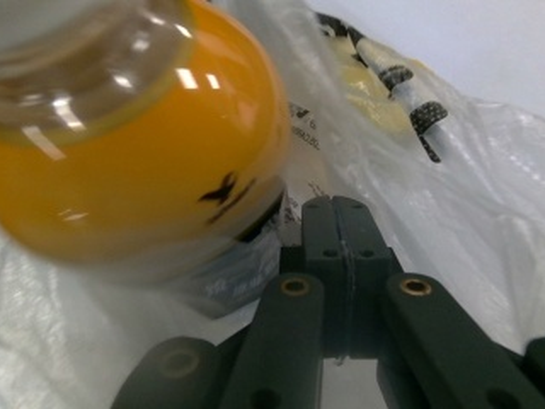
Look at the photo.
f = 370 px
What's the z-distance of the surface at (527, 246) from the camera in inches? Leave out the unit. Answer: 6.7
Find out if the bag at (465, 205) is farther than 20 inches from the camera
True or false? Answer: False.
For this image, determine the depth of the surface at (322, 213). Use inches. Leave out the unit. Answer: 4.4
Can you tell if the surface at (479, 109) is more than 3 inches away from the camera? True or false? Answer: True.
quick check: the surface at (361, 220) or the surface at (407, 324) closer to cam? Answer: surface at (407, 324)
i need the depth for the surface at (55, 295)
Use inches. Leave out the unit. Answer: 7.8
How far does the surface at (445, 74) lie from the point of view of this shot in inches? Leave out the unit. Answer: 8.6
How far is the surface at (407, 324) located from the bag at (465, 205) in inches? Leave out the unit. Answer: 5.8
